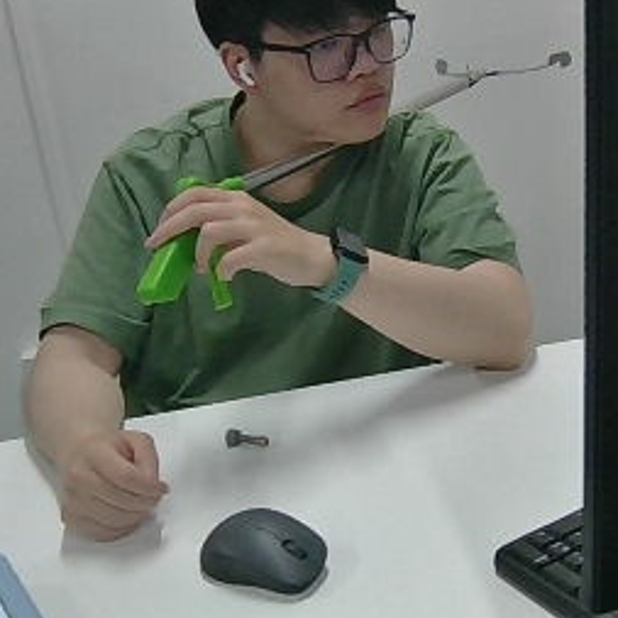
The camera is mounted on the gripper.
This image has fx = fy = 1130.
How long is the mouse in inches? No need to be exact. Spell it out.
four inches

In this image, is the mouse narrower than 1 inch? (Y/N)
N

